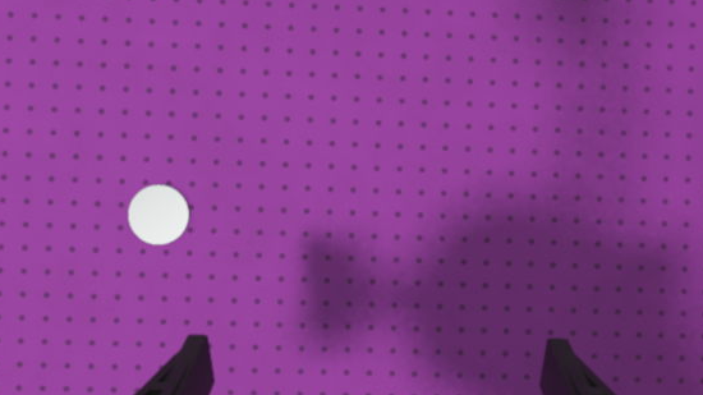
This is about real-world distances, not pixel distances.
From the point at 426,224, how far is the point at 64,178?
0.519 feet

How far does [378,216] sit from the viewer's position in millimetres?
229

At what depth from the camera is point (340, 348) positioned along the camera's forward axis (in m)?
0.230

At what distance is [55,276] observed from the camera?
23.0 cm

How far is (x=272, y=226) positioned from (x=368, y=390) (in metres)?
0.083

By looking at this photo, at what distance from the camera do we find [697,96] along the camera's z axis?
8.98 inches

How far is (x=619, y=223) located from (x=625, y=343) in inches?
2.12

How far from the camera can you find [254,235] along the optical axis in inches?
9.03

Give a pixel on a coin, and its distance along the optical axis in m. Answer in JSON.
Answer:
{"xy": [159, 214], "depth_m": 0.227}

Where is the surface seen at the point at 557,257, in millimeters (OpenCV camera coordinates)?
(92, 27, 229)

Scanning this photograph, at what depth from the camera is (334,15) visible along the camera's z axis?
0.747 feet

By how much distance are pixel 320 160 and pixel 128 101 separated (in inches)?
3.42

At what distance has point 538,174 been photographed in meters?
0.229

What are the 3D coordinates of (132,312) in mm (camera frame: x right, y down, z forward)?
(-95, 50, 230)

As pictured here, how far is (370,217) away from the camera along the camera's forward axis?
229 mm
